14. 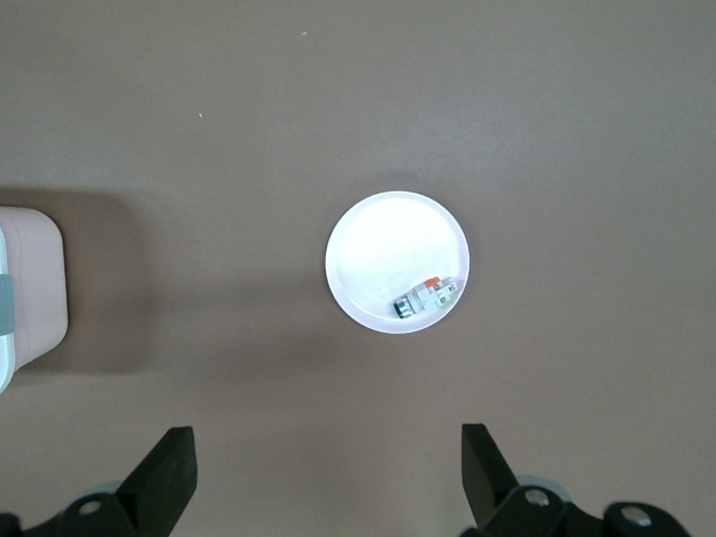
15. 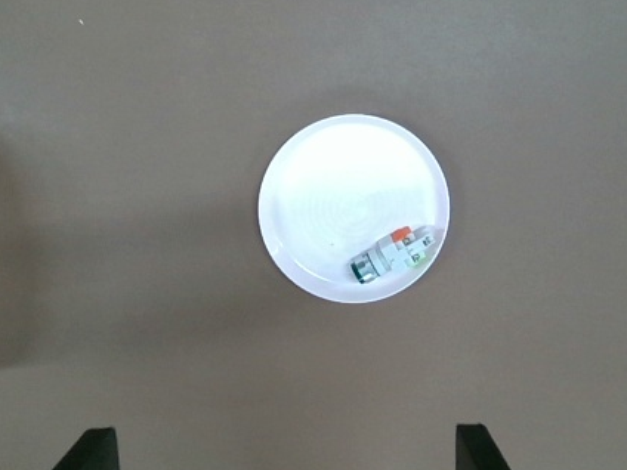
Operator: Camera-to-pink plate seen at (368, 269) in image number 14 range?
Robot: about 58.0 cm
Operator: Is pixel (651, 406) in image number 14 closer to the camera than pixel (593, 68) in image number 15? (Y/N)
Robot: N
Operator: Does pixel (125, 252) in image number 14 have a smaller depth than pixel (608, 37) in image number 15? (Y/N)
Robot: N
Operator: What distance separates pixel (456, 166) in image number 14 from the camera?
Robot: about 57.0 cm
